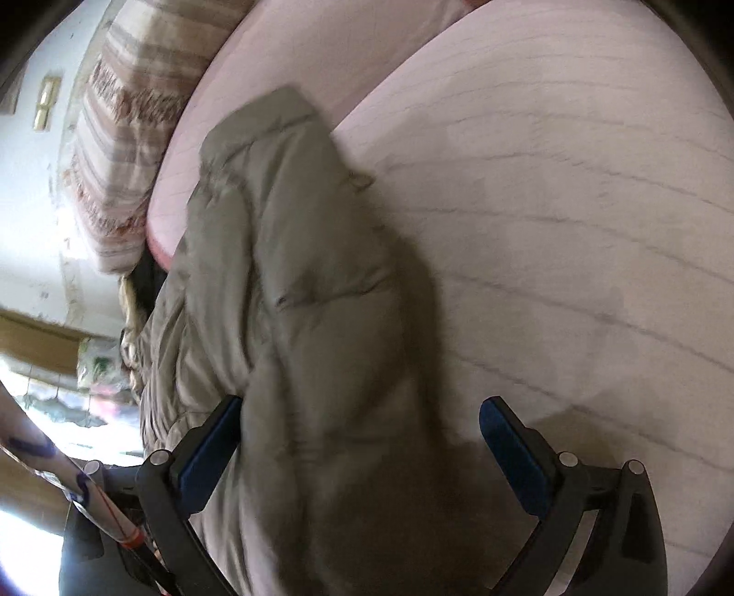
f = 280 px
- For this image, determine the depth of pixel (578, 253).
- 8.5 centimetres
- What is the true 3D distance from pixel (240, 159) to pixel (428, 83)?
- 17.7 centimetres
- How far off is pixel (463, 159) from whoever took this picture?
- 13.6 centimetres
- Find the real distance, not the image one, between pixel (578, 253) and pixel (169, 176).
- 52.9 centimetres
